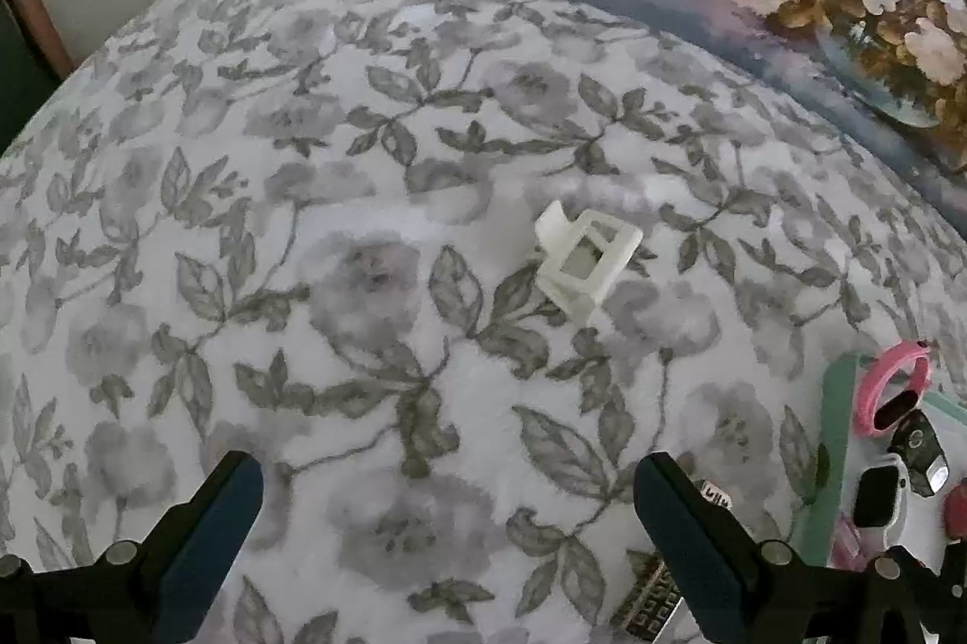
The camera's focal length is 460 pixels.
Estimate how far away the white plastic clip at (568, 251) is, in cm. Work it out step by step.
Real span ≈ 4.4 cm
Opposite edges: (535, 230), (614, 280)
Span in the image = sqrt((614 - 535)^2 + (280 - 230)^2) = 93 px
Depth = focal length * real span / span in the image = 460 * 4.4 / 93 = 21.8 cm
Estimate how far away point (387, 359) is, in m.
0.217
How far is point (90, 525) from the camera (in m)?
0.181
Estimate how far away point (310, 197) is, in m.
0.252
